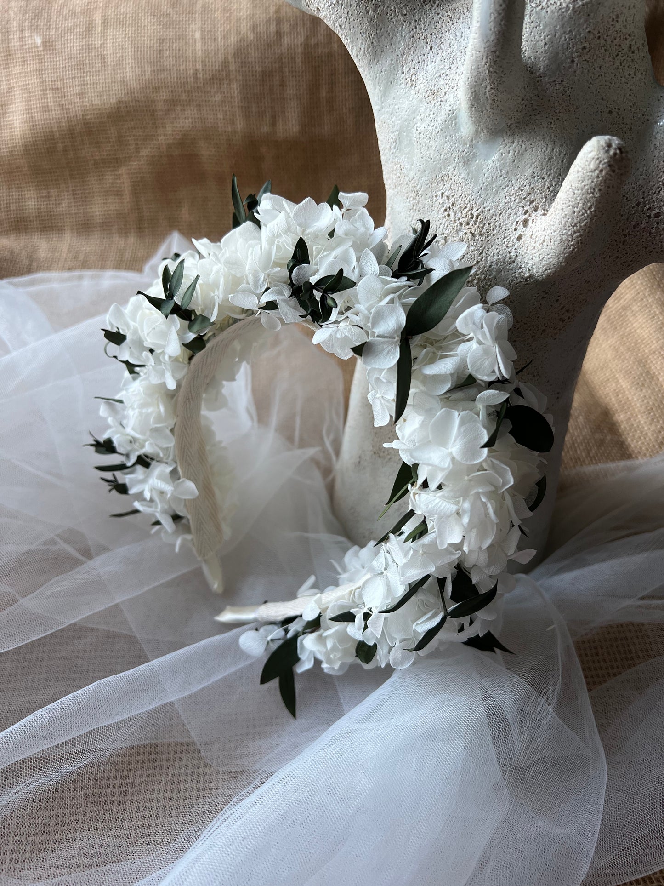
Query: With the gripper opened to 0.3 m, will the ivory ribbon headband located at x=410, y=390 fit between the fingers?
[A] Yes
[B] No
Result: A
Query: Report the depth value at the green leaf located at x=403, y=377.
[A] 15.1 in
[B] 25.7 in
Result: A
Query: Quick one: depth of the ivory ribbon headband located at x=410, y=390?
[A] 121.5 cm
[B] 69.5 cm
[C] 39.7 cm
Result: C
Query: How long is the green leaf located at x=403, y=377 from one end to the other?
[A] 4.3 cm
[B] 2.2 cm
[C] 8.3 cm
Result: A
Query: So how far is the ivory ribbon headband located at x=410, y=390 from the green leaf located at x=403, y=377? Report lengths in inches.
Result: 0.6 in
